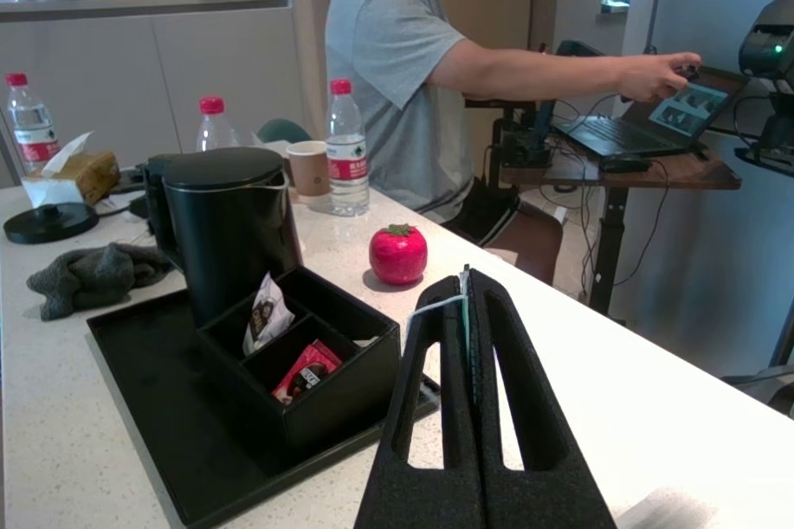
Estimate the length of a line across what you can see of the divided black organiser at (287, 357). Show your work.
True size ~ 25.0 cm
Edge pixels: (137, 430), (380, 313)
Size in the image = sqrt((380 - 137)**2 + (430 - 313)**2) = 270 px
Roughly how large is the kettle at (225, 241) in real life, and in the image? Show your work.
True size ~ 16.3 cm
Edge pixels: (209, 151), (237, 303)
Size in the image = sqrt((237 - 209)**2 + (303 - 151)**2) = 155 px
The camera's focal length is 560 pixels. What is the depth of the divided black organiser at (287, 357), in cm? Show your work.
Distance from the camera = focal length * true size / size in the image = 560 * 25.0 / 270 = 51.9 cm
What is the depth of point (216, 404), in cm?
54.1
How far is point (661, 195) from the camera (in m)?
1.730
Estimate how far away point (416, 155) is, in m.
1.328
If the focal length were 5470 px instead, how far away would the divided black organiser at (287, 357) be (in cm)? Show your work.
Distance from the camera = focal length * true size / size in the image = 5470 * 25.0 / 270 = 506.5 cm
